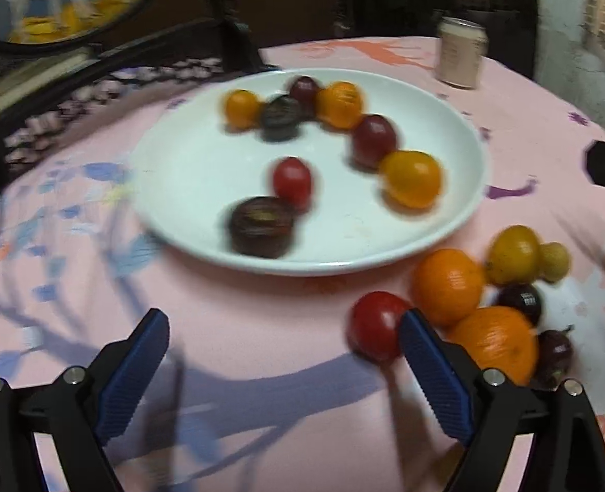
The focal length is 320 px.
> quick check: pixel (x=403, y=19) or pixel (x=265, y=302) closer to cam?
Pixel (x=265, y=302)
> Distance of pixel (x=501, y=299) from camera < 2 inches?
No
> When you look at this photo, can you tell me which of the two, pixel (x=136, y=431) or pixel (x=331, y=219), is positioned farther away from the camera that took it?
Pixel (x=331, y=219)
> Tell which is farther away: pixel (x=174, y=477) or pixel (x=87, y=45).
Pixel (x=87, y=45)
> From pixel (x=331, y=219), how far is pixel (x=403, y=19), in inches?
93.6 inches
